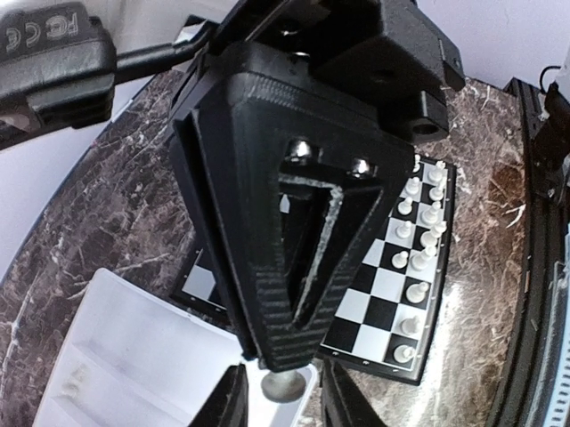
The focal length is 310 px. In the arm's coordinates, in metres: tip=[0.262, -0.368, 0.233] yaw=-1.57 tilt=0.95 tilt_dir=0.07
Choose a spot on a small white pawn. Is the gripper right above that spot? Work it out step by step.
Small white pawn: at (401, 258)
Going straight down, the gripper lands at: (284, 376)
Error right in the image ≈ 0.106 m
Error up in the image ≈ 0.111 m
Image right, in the arm's axes = (cos(yaw), sin(yaw)) = (cos(-1.57), sin(-1.57)) = (0.001, -1.000)
Image up, in the arm's axes = (-sin(yaw), cos(yaw)) = (1.000, 0.001)
Move = error right * image right + error up * image up = 0.106 * (0.001, -1.000) + 0.111 * (1.000, 0.001) = (0.111, -0.106) m
Target = tip + move = (0.262, -0.368) + (0.111, -0.106) = (0.373, -0.474) m
Length of the move = sqrt(0.111^2 + (-0.106)^2) = 0.153 m
Lined up (within 0.02 m)? 0.153 >= 0.02, so no
